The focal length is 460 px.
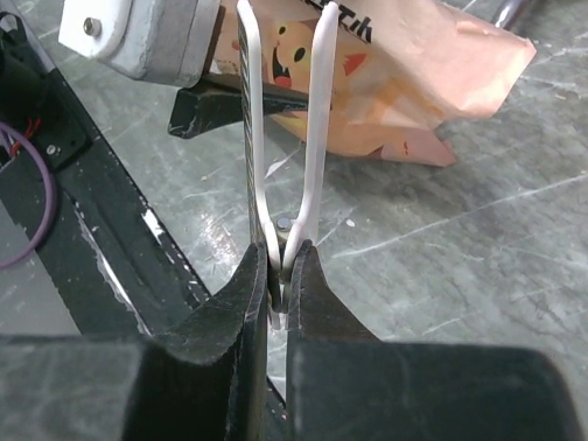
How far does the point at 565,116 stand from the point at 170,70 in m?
0.349

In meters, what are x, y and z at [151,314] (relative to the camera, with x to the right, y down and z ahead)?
(-0.128, 0.084, 0.416)

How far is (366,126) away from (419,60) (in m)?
0.064

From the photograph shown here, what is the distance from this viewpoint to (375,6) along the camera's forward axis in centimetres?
25.8

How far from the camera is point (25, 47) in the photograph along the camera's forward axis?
52.1cm

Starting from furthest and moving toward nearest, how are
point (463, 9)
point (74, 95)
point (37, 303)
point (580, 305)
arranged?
point (74, 95), point (37, 303), point (463, 9), point (580, 305)

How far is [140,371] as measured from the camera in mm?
33

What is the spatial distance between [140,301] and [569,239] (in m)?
0.364

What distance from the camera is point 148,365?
3.4 cm

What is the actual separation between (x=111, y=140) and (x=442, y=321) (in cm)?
36.3

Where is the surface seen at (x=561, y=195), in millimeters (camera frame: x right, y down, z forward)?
(212, -20, 357)

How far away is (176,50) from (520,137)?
1.067 feet

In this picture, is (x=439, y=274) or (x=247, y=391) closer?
(x=247, y=391)

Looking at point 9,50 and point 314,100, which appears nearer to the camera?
point 314,100

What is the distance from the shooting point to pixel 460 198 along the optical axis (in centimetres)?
37.5

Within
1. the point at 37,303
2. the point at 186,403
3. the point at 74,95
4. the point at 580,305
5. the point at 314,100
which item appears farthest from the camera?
the point at 74,95

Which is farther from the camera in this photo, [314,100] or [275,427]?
[314,100]

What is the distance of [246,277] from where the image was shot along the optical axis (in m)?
0.111

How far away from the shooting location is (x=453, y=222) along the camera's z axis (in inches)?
14.67

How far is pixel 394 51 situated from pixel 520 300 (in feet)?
0.704

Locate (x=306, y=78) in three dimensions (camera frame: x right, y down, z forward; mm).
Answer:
(9, -103, 330)

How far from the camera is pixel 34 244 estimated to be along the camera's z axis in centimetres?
45.5

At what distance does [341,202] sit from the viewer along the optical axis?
0.399 m
